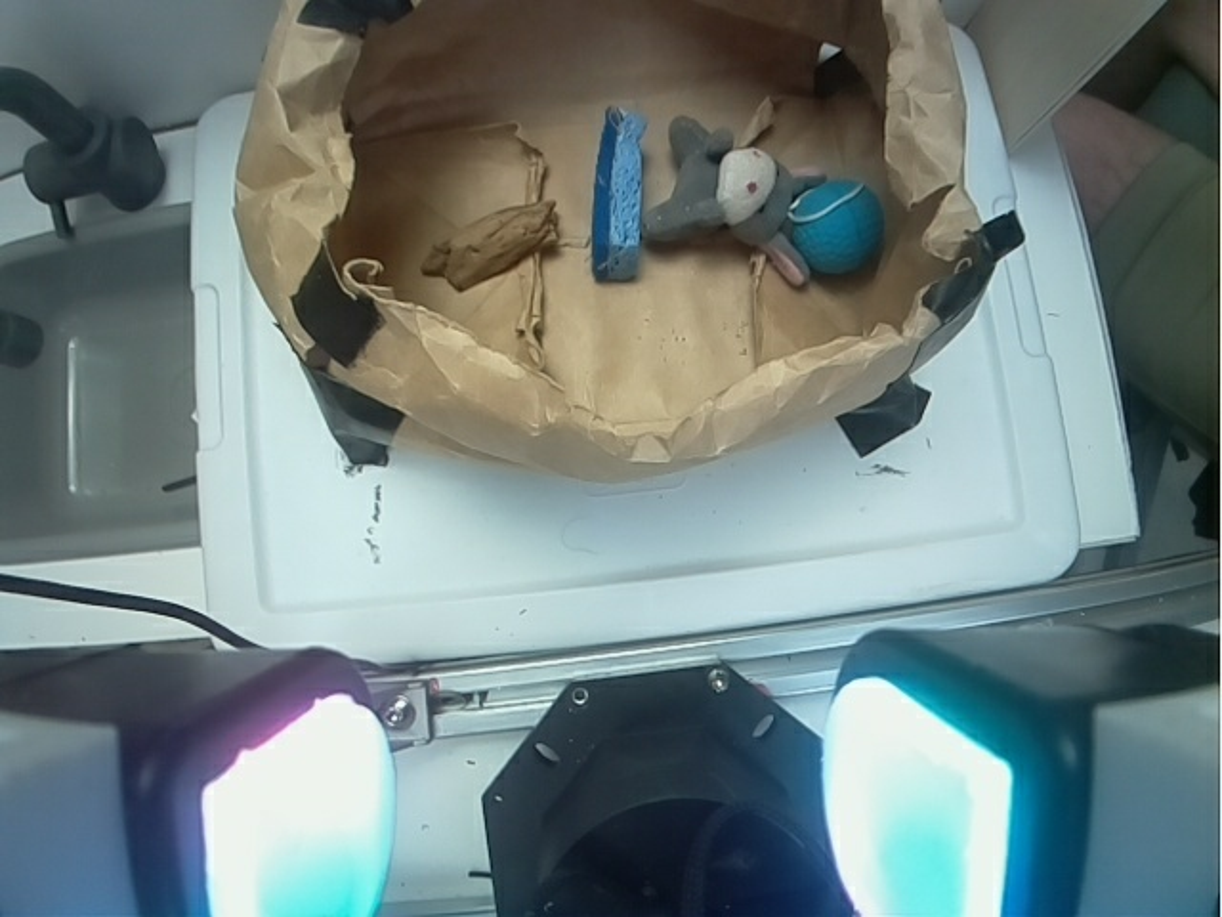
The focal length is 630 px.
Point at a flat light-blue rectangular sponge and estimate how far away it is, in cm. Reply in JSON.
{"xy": [619, 169], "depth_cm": 28.0}
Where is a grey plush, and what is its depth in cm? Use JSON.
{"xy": [722, 191], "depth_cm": 26.7}
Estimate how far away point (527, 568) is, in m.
0.295
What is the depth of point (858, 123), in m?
0.286
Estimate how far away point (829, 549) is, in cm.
29.3
